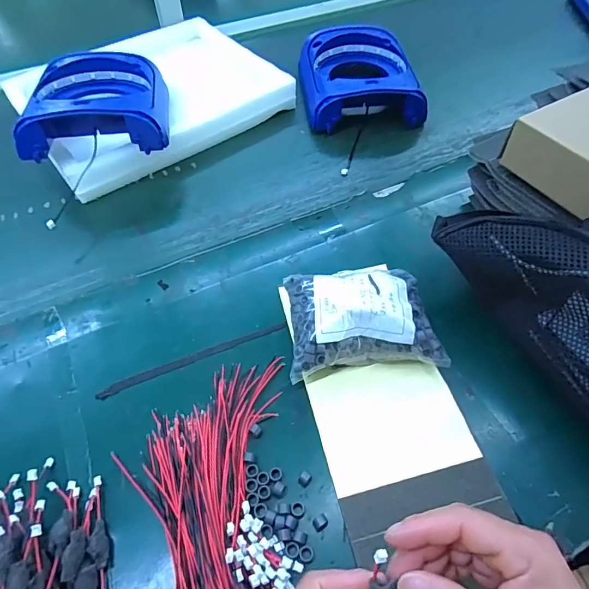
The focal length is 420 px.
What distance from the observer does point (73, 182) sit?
512 mm

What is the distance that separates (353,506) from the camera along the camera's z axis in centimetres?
32.1

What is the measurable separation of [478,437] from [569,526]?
8.1 centimetres

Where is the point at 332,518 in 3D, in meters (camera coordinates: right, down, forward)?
(0.029, 0.168, 0.315)

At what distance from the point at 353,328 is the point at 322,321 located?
1.09 inches

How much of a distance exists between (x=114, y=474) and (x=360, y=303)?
245 millimetres

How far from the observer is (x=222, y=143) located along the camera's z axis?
2.012ft

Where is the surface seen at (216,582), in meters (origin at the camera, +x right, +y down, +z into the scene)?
(-0.052, 0.192, 0.281)

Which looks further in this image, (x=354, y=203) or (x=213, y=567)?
(x=354, y=203)

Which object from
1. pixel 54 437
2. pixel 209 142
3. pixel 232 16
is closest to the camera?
pixel 54 437

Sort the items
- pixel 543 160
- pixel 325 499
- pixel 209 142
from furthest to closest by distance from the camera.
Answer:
1. pixel 209 142
2. pixel 543 160
3. pixel 325 499

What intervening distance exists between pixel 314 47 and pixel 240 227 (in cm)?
35.3

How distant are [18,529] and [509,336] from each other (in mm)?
414

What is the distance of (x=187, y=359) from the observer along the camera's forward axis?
40.4 centimetres

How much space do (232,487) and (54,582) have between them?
12.9 cm

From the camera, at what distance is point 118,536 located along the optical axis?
0.312 m

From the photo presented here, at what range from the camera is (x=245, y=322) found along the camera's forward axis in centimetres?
42.7

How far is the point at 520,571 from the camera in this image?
0.688 feet

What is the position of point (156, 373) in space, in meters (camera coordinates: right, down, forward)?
(-0.130, 0.074, 0.397)

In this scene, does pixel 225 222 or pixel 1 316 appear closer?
pixel 1 316

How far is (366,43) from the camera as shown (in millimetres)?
668

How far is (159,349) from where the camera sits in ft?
1.345
